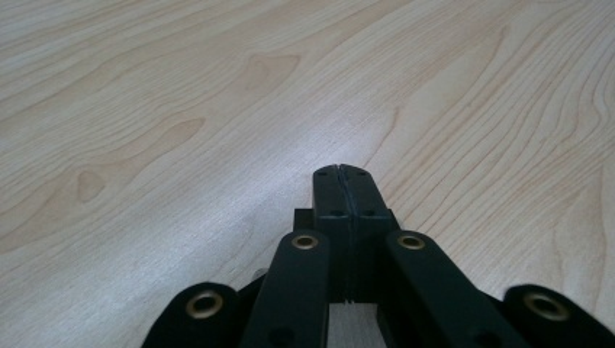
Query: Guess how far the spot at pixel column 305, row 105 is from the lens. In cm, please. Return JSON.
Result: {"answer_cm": 16.8}
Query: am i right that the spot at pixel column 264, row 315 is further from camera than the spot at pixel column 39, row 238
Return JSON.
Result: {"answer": false}
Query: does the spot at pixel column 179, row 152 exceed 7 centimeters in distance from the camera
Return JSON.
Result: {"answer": true}
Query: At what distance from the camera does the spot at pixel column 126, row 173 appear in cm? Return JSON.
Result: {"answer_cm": 14.2}
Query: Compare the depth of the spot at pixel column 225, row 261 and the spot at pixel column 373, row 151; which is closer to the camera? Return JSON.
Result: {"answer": "spot at pixel column 225, row 261"}
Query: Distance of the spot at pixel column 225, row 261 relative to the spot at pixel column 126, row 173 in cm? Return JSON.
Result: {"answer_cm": 6.2}
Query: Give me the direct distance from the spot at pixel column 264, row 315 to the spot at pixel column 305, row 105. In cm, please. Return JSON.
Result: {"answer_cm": 13.1}
